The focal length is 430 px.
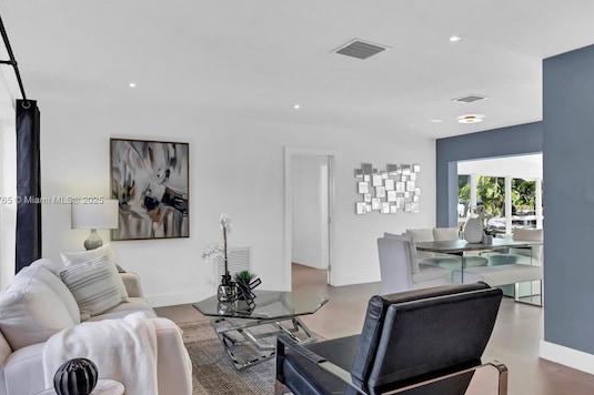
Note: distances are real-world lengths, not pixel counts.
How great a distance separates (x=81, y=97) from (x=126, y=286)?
90.1 inches

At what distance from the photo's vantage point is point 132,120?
5371 mm

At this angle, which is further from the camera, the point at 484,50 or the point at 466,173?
the point at 466,173

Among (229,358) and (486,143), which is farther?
(486,143)

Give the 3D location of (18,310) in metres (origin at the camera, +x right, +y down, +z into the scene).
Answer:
(-1.32, 0.53, 2.10)

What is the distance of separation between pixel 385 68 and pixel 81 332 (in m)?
3.06

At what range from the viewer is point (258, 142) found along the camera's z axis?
6.15 m

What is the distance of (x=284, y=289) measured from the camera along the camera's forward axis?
633 cm

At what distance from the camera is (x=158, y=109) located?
547cm

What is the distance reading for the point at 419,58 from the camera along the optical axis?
3517mm

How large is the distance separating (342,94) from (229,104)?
1403 mm

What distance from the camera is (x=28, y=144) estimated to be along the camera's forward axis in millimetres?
4044

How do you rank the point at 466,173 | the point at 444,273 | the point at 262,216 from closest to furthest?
the point at 444,273 < the point at 262,216 < the point at 466,173

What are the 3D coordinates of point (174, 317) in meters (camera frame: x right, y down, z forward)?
(-1.38, 1.37, 4.94)

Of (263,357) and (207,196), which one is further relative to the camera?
(207,196)

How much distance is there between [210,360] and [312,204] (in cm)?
584

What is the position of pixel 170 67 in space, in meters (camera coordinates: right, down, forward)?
(-1.09, -1.13, 3.79)

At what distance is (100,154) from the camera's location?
17.0 ft

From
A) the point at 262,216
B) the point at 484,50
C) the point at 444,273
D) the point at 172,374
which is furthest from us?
the point at 262,216

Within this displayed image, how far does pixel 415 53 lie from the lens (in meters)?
3.41

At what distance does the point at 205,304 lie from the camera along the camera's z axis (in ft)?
11.9

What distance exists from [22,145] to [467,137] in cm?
638

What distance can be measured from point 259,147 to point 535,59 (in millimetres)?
3669
